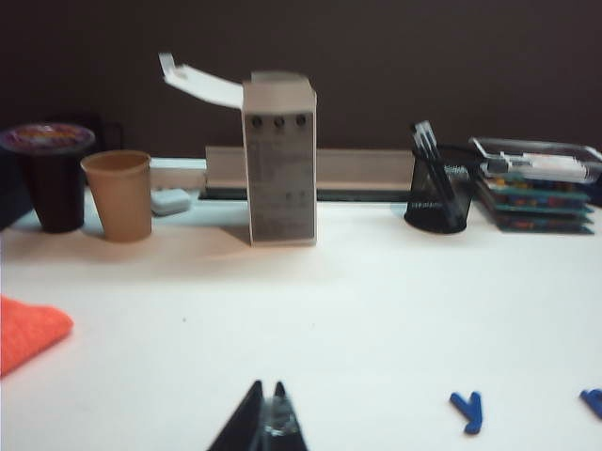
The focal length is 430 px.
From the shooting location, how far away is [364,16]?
0.643 meters

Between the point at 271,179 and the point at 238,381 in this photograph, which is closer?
the point at 238,381

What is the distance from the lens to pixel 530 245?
54.1cm

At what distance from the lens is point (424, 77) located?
689 mm

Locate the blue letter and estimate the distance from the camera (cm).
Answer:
(468, 412), 30.2 cm

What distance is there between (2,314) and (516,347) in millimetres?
443

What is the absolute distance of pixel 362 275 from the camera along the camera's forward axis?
1.530 ft

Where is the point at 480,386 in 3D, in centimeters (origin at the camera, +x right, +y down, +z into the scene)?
(13.1, 12.3, 32.9)

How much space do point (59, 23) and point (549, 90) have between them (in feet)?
2.535

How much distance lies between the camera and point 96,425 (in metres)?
0.287

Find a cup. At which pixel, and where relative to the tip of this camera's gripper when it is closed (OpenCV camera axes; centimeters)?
(117, 195), offset (-20.5, -7.2, 38.3)

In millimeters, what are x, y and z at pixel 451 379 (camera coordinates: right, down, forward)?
(111, 119, 334)

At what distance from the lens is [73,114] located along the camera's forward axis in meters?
0.684

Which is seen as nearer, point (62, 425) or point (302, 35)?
point (62, 425)

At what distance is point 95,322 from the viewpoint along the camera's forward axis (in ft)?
1.249

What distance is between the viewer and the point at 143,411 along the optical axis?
298 mm

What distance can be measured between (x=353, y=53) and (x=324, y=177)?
0.657 feet

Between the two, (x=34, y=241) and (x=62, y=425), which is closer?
(x=62, y=425)

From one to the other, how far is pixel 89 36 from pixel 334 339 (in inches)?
22.80
